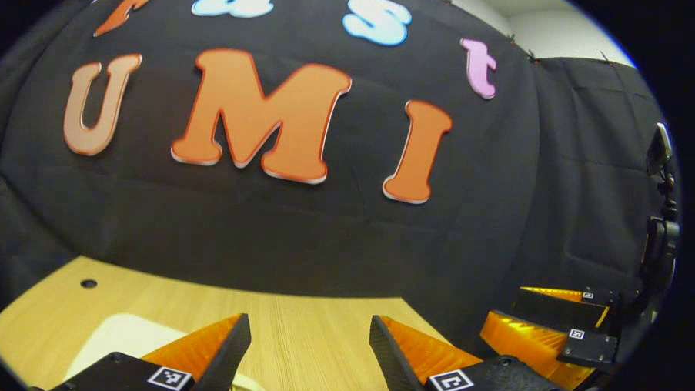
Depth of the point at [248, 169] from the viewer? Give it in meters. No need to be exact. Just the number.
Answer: 0.54
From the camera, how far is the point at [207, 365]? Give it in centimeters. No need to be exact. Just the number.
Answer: 7
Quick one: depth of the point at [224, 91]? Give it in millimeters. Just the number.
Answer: 471
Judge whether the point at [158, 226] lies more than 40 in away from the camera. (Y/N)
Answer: N.
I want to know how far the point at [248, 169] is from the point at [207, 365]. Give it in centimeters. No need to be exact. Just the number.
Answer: 53
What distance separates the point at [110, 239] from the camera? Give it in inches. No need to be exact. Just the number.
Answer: 18
